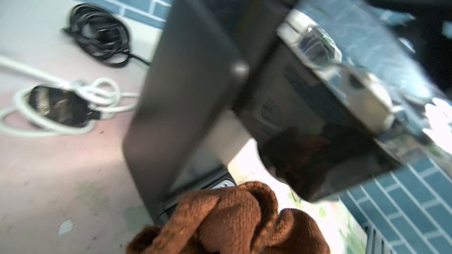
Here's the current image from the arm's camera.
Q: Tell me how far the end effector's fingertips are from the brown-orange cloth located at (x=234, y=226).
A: 0.034 m.
